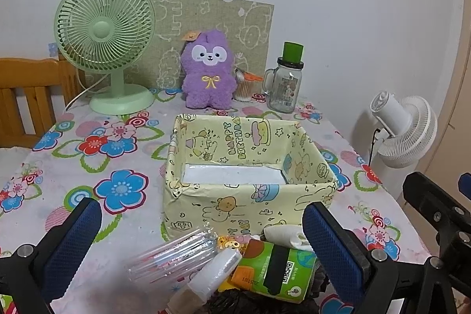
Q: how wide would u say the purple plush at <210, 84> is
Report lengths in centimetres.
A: 12.1
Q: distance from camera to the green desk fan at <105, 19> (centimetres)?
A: 40.3
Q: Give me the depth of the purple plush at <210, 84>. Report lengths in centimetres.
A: 58.3
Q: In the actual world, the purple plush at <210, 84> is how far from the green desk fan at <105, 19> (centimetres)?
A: 29.1
